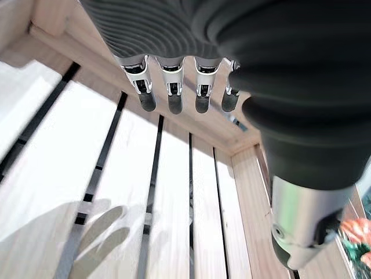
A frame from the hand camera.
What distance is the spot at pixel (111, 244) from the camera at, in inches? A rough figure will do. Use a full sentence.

The spot at pixel (111, 244) sits 8in from the camera.

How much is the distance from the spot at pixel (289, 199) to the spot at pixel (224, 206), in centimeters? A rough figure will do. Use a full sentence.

Measured point to point, the spot at pixel (289, 199) and the spot at pixel (224, 206) are 32cm apart.

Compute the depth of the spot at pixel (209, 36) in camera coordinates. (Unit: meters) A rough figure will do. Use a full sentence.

Relative to the camera, the spot at pixel (209, 36) sits at a depth of 0.06m.

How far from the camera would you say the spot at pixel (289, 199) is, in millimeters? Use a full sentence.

The range from the camera to the spot at pixel (289, 199) is 75mm.

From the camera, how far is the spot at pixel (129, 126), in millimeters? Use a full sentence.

The estimated depth of the spot at pixel (129, 126) from the camera is 310mm.

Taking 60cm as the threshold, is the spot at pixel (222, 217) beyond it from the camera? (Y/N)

N

